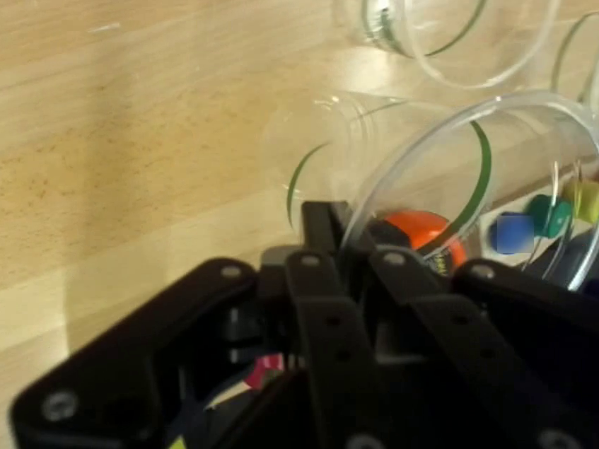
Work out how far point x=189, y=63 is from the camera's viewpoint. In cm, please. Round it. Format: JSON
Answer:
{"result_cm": 34}
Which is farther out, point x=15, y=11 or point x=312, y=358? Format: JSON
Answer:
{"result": "point x=15, y=11"}
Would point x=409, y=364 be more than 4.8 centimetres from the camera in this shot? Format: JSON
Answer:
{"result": true}
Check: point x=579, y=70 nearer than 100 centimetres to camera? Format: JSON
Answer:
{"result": true}
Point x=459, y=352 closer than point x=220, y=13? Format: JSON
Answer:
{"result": true}
